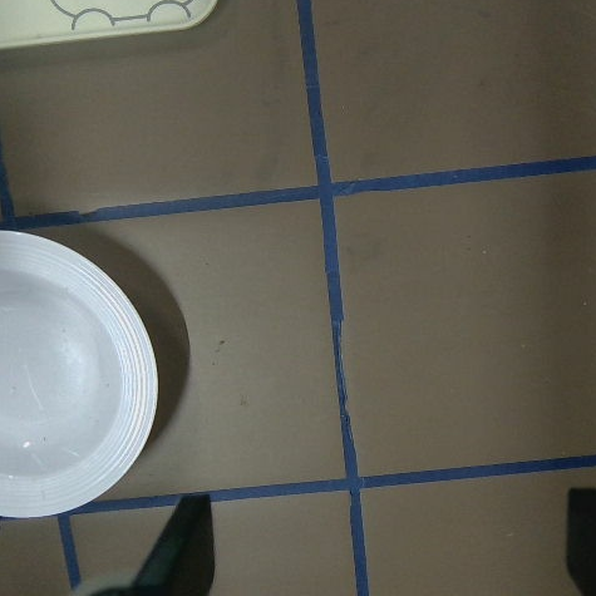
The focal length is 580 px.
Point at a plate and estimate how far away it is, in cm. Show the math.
Location: (48, 383)
Edges: (48, 240), (48, 515)
Size in pixels = 515 - 240 = 275 px
Physical size: about 21.6 cm
Depth = focal length * physical size / size in pixels = 580 * 21.6 / 275 = 45.6 cm
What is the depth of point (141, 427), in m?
0.45
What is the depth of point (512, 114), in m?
0.44
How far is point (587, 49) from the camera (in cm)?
43.0
